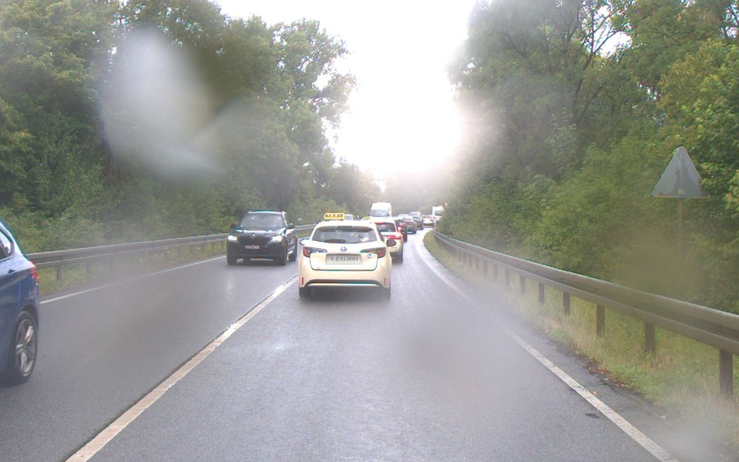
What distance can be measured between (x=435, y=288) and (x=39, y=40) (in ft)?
54.2

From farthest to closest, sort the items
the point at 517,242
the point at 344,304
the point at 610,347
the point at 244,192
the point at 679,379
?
the point at 244,192, the point at 517,242, the point at 344,304, the point at 610,347, the point at 679,379

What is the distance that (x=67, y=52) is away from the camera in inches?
1187

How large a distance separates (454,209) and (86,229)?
33940mm

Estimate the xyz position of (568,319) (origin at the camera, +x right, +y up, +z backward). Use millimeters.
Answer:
(2887, -1218, -13067)

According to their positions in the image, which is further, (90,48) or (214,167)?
(214,167)

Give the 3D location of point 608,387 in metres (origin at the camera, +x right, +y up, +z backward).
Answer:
(2.19, -1.37, -8.27)

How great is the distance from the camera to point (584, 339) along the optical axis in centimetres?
1101

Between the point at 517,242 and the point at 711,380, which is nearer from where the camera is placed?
the point at 711,380

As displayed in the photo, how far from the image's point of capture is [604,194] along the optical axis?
71.8 ft

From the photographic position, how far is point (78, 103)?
32101 mm

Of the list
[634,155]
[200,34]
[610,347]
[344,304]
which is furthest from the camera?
[200,34]

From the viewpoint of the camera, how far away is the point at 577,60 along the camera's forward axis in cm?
3310

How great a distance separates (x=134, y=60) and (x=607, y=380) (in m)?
29.5

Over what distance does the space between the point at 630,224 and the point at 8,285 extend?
499 inches

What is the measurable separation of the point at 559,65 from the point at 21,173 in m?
21.4

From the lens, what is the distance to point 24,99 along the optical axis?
28149mm

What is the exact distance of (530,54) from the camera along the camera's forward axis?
3824 centimetres

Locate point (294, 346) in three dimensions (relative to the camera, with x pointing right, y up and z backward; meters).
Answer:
(-0.90, -1.32, -10.80)

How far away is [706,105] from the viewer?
14.6 metres

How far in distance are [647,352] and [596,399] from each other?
2.23 m

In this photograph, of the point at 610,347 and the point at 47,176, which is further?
the point at 47,176

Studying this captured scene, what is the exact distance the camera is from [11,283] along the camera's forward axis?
7788mm
